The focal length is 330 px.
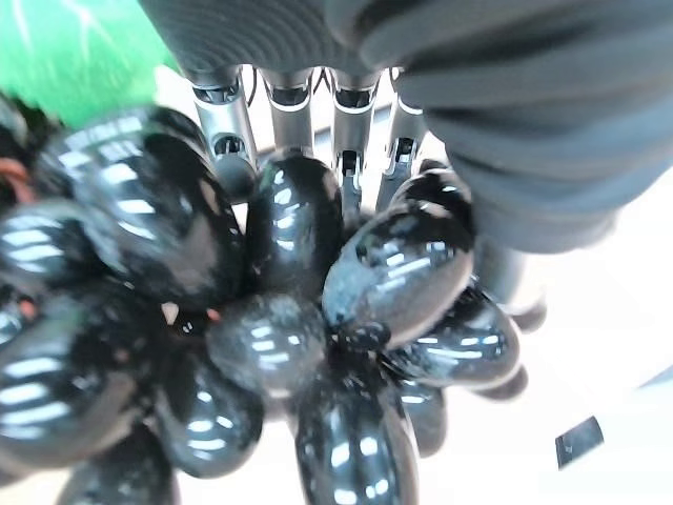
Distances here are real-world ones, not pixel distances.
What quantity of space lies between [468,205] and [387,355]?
3.8cm

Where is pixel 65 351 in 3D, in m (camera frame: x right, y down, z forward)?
(-0.046, 0.013, 0.055)

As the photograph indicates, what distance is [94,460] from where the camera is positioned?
0.07 m

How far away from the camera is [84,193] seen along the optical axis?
61 mm

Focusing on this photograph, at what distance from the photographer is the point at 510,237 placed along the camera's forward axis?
0.06m

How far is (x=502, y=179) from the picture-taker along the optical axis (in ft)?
0.18

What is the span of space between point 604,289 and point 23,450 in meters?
0.23

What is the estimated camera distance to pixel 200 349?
0.07 metres

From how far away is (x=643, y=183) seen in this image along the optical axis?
5.1 centimetres

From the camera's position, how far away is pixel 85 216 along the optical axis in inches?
2.48

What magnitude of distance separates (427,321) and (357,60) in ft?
0.17

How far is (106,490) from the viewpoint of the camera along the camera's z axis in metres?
0.07

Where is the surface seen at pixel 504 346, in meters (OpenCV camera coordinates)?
(0.035, 0.017, 0.073)

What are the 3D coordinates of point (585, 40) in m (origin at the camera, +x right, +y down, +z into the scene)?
(0.027, -0.026, 0.037)

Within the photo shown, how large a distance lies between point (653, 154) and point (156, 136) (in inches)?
3.32

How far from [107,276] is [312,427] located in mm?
51

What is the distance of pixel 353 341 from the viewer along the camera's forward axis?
6.8 centimetres

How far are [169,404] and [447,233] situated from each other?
6.4 cm

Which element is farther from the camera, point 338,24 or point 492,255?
point 492,255
